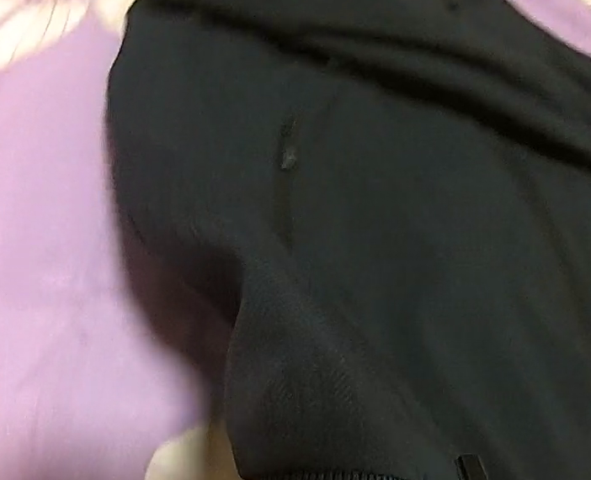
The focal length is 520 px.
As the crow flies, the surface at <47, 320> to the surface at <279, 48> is 23 centimetres.
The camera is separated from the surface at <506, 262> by 26 centimetres.
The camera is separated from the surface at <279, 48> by 32 centimetres.
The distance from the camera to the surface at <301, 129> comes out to 28 centimetres.
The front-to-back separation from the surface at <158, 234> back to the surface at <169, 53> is 9 centimetres.
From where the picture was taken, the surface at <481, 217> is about 28 centimetres away.
